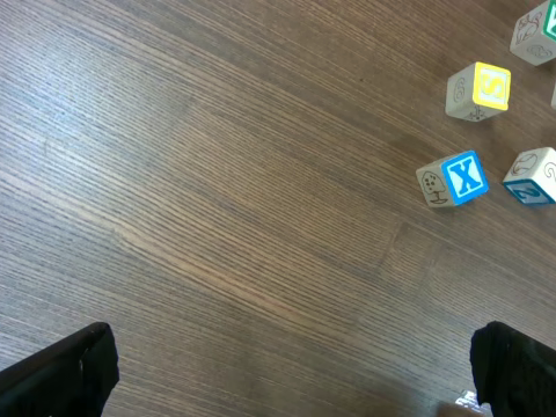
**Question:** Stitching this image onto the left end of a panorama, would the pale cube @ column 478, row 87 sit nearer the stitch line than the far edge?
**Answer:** Yes.

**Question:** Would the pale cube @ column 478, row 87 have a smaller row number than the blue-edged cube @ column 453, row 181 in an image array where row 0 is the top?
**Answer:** Yes.

